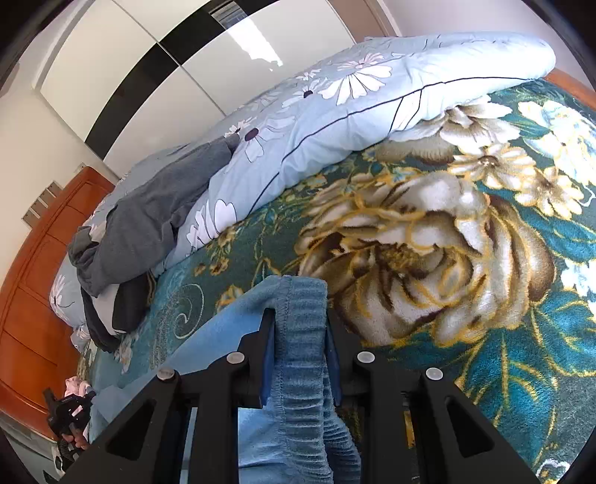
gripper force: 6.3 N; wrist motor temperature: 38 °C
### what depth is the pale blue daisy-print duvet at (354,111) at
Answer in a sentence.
The pale blue daisy-print duvet at (354,111) sits about 22.9 centimeters away.

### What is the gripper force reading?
The gripper force is 6.3 N.

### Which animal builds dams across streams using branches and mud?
The beaver

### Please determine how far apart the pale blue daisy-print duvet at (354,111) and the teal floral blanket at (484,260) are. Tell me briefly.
Around 21.7 centimeters, point to point.

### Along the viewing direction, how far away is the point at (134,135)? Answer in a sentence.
Its depth is about 120.2 centimeters.

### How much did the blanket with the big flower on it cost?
I can't tell its price from a photo.

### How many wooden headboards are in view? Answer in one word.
One

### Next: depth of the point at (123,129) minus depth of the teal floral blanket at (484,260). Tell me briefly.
101.5 centimeters behind.

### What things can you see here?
There is a bed with a wooden headboard, a flowery blanket, a daisy-print duvet, a dark grey piece of clothing, a blue piece of fabric held by a gripper, another gripper at the left and a glossy wardrobe.

